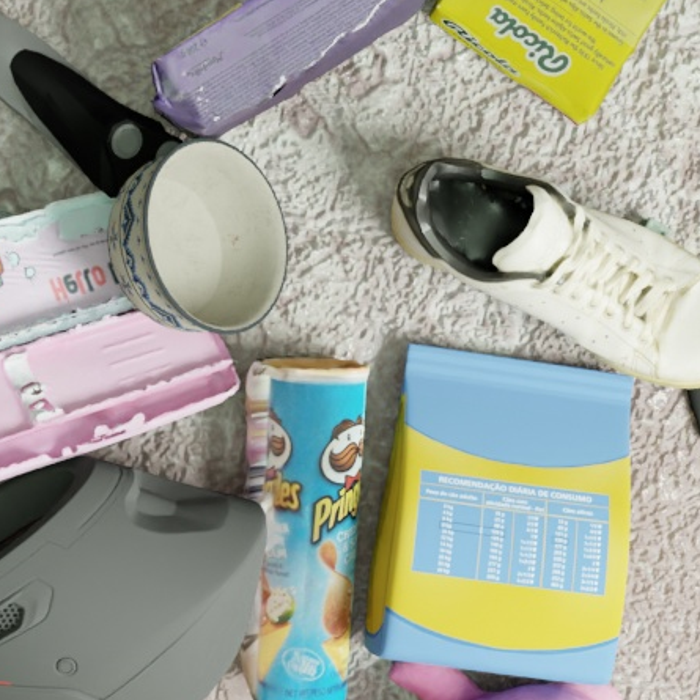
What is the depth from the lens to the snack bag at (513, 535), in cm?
94.6
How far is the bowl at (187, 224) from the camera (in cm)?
87.5
